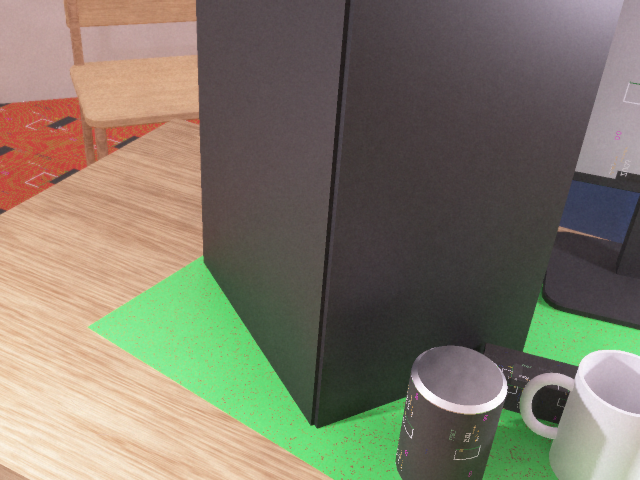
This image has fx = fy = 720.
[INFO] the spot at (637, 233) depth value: 83.1 centimeters
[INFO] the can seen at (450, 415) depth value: 53.0 centimeters
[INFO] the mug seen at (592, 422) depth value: 56.4 centimeters
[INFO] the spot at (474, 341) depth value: 69.0 centimeters
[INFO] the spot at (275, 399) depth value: 67.1 centimeters
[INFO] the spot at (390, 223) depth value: 55.4 centimeters
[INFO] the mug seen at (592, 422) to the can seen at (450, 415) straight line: 12.3 centimeters
